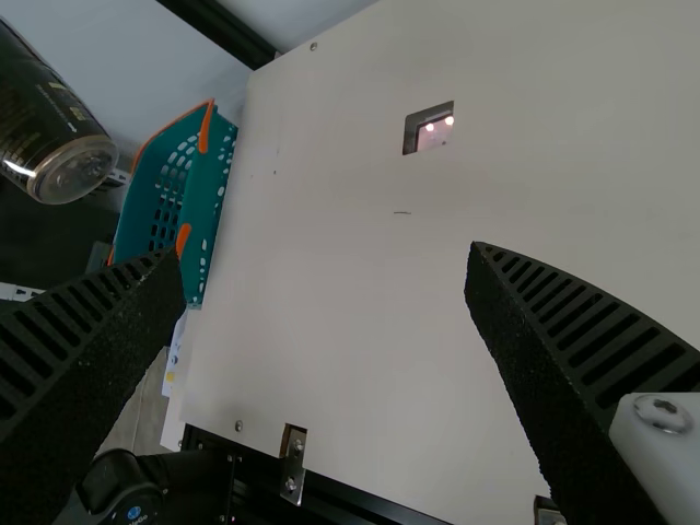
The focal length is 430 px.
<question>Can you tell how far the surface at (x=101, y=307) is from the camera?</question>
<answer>Somewhere near 3.3 inches.</answer>
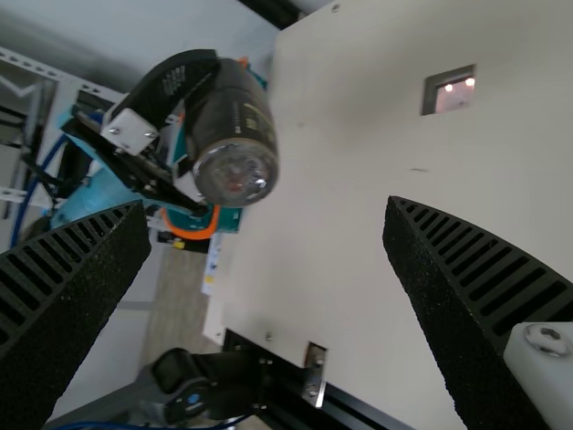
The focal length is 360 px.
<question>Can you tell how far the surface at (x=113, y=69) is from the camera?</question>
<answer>Somewhere near 47.9 inches.</answer>
